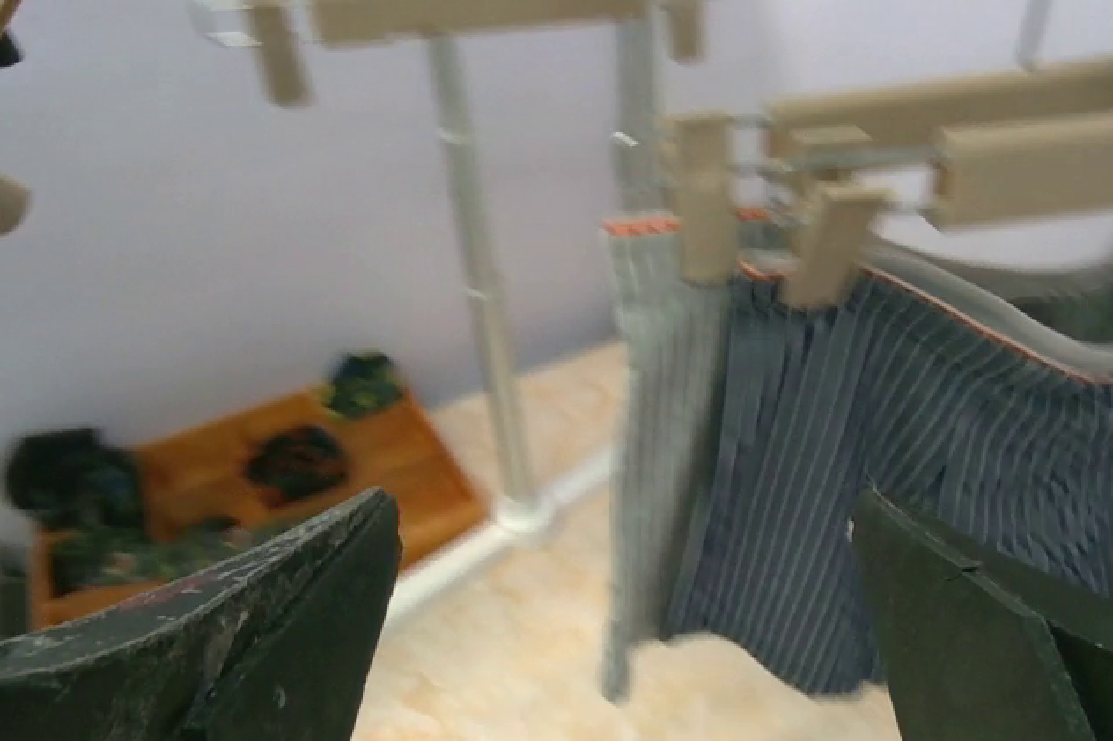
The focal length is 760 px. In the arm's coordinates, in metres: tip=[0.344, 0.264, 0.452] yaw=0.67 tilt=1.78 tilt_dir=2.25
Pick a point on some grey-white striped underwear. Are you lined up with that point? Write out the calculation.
Grey-white striped underwear: pixel (1073, 447)
Where the gripper would land if it went straight down: below the picture
Gap right in the picture ~ 0.165 m
Gap up in the picture ~ 0.109 m
Picture right, in the arm's axes = (cos(yaw), sin(yaw)) = (cos(0.67), sin(0.67)) = (0.784, 0.621)
Picture up, in the arm's axes = (-sin(yaw), cos(yaw)) = (-0.621, 0.784)
Move = gap right * picture right + gap up * picture up = 0.165 * (0.784, 0.621) + 0.109 * (-0.621, 0.784) = (0.062, 0.188) m
Goal = tip + move = (0.344, 0.264) + (0.062, 0.188) = (0.406, 0.452) m
Length of the move = sqrt(0.062**2 + 0.188**2) = 0.198 m
Lined up (within 0.02 m)? 0.198 >= 0.02, so no
